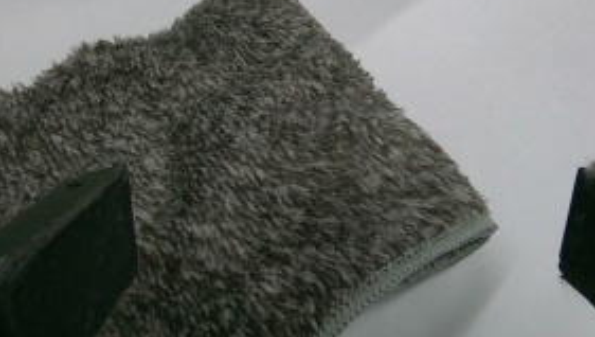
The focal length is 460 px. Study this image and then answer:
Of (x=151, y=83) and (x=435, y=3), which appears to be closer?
(x=151, y=83)

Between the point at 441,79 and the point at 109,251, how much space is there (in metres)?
0.17

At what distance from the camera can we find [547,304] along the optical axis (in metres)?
0.15

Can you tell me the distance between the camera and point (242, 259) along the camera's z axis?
10.9 cm

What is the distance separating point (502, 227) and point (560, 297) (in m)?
0.03

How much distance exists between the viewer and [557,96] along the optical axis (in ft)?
0.69

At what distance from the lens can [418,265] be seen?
109 millimetres

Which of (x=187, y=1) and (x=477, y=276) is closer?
(x=477, y=276)

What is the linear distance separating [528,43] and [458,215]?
0.16 m

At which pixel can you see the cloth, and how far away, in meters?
(208, 185), 0.121 meters

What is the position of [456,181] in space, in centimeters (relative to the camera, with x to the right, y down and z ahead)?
(4.3, 0.3, 12.3)

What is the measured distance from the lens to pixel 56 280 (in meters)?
0.07

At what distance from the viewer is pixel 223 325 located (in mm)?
102

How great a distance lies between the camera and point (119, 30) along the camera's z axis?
22.4 cm

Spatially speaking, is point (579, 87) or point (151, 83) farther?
point (579, 87)

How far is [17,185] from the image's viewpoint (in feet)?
0.39

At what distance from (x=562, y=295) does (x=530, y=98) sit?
0.09 meters

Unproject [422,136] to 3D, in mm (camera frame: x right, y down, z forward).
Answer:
(36, -9, 131)
